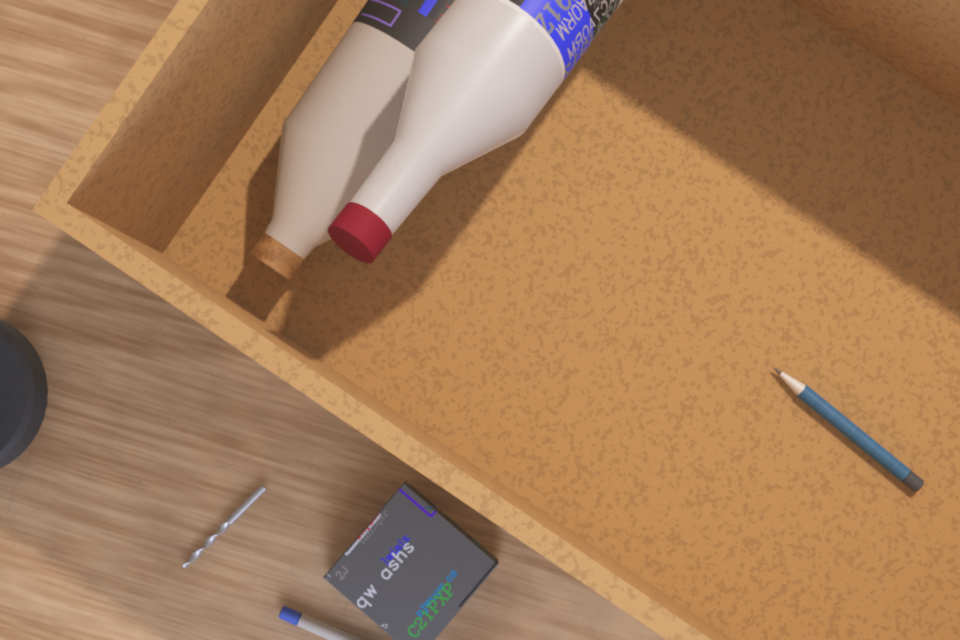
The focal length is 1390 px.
The camera sees the box at [411, 567] at a depth of 88.2cm.
The camera sees the spot at pixel [453, 5] at a depth of 77.2cm.
The camera sees the pen at [853, 433] at a depth of 90.5cm.
The camera sees the bottle at [467, 102] at a depth of 74.4cm.
